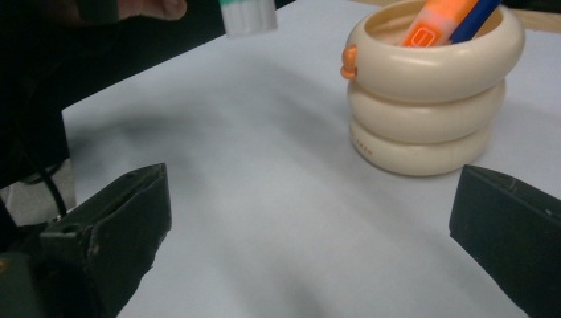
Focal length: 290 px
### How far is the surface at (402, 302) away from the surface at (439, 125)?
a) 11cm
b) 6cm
a) 11cm

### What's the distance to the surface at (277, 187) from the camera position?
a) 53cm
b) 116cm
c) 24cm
c) 24cm

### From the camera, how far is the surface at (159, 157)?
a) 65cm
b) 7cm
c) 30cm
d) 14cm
c) 30cm

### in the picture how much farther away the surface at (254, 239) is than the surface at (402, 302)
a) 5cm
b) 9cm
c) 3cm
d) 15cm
a) 5cm

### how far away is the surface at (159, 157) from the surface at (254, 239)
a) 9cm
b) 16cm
b) 16cm

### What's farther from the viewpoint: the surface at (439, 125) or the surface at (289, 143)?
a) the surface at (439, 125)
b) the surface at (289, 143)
b) the surface at (289, 143)

